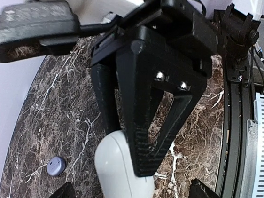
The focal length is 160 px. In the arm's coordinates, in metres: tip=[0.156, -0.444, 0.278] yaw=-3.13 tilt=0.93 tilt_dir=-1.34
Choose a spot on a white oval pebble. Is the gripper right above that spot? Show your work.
White oval pebble: pixel (119, 180)
Spot straight below the gripper: (133, 190)
Gap right in the image ≈ -0.007 m
Gap up in the image ≈ 0.007 m
Image right, in the arm's axes = (cos(yaw), sin(yaw)) = (cos(-3.13), sin(-3.13)) = (-1.000, -0.012)
Image up, in the arm's axes = (-sin(yaw), cos(yaw)) = (0.012, -1.000)
Move = gap right × image right + gap up × image up = -0.007 × (-1.000, -0.012) + 0.007 × (0.012, -1.000) = (0.007, -0.007) m
New position = tip + move = (0.156, -0.444) + (0.007, -0.007) = (0.163, -0.451) m
Distance to move = √(0.007² + (-0.007)²) = 0.010 m
Lined up (within 0.02 m)? 0.010 < 0.02, so yes
